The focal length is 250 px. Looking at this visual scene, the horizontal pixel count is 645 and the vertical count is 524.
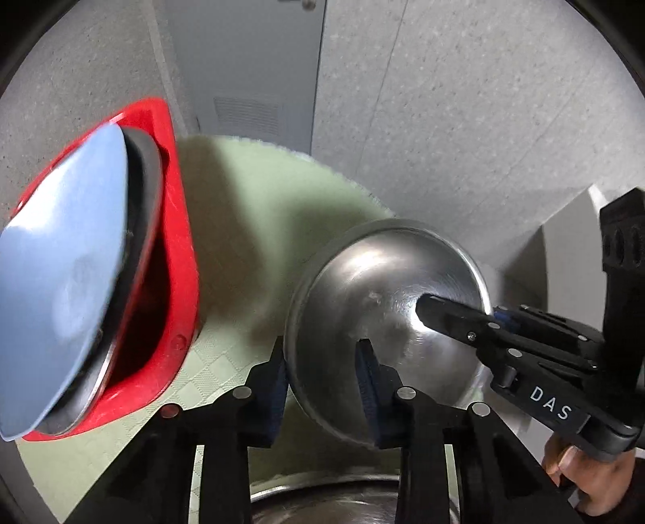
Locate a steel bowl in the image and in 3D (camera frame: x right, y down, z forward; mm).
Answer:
[383,306], at (36, 17, 148)

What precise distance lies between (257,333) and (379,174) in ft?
3.84

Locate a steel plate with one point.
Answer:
(140, 201)

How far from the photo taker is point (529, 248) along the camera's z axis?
0.98 metres

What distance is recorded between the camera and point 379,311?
0.15m

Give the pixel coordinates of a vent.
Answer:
[245, 116]

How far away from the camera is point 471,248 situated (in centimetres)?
126.1

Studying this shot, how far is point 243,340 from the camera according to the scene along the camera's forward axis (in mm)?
162

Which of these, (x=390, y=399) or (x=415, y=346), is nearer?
(x=390, y=399)

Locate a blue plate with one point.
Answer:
[65,266]

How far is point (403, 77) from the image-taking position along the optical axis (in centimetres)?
64.2

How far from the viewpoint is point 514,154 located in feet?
2.16

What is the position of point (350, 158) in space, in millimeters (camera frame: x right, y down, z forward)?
(137, -587, 1127)

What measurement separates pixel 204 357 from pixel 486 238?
1396 mm

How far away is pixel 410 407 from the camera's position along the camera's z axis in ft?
0.22

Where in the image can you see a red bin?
[177, 249]

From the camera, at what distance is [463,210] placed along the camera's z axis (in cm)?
107.0

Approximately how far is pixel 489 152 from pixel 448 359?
3.221ft

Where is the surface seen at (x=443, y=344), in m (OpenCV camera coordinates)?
(0.076, 0.042, 0.142)

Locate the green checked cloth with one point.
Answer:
(257, 210)

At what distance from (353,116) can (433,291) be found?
3.367 ft

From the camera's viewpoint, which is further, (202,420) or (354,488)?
(354,488)
